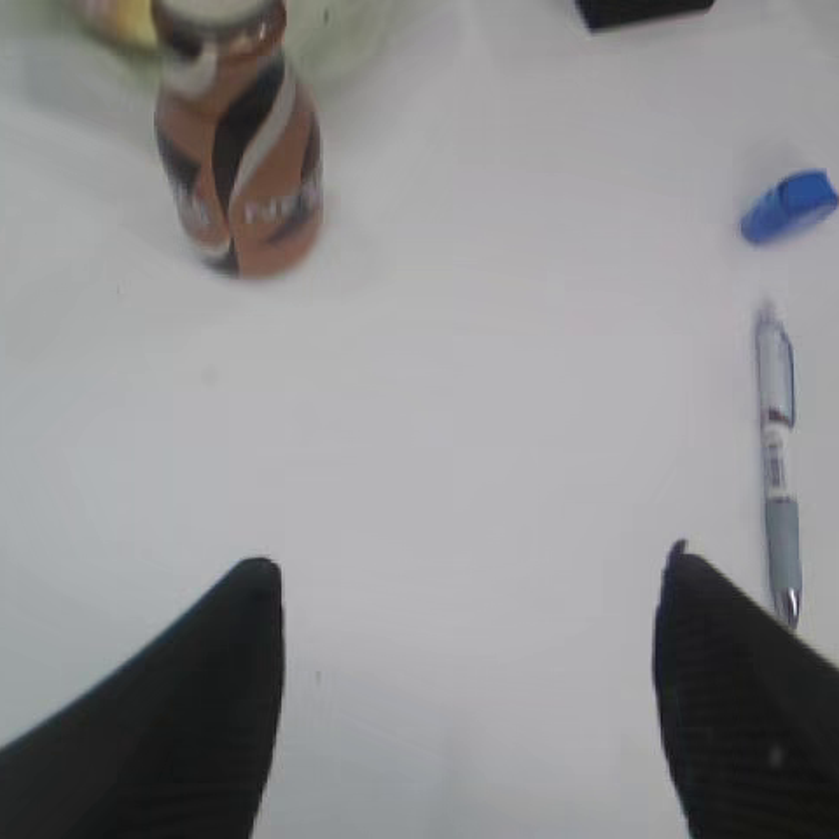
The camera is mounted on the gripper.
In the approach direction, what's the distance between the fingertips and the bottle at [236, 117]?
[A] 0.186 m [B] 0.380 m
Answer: [A] 0.186 m
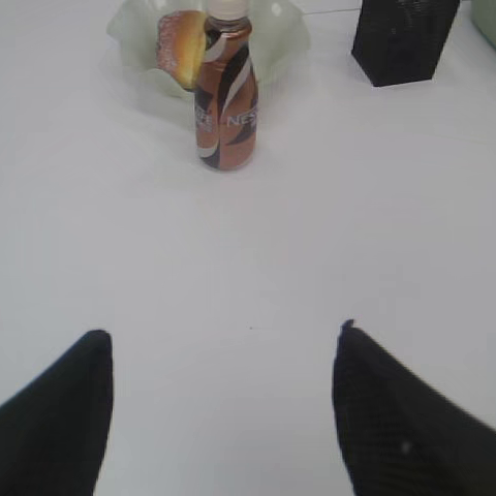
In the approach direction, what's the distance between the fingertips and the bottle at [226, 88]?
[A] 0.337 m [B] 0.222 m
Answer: [A] 0.337 m
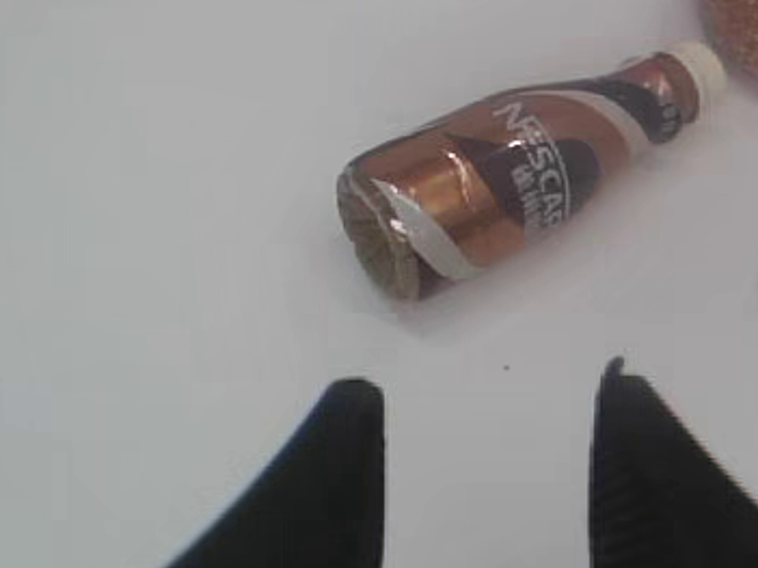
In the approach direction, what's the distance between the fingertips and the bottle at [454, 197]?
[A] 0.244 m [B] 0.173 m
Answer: [A] 0.244 m
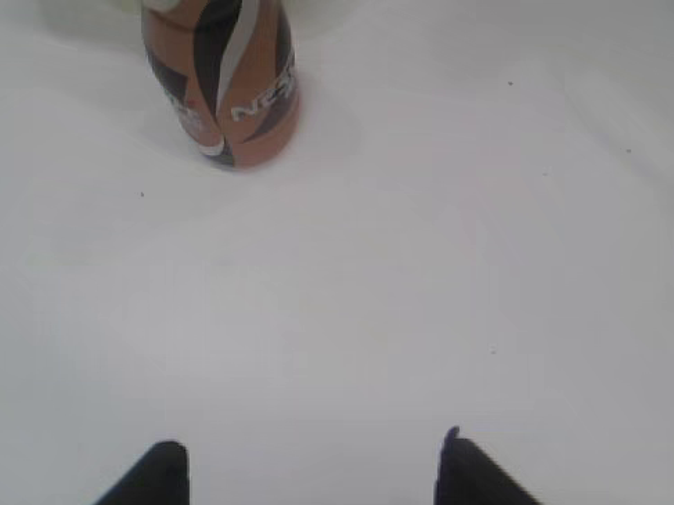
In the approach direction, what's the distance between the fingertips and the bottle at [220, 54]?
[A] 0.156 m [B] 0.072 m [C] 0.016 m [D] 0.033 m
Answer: [A] 0.156 m
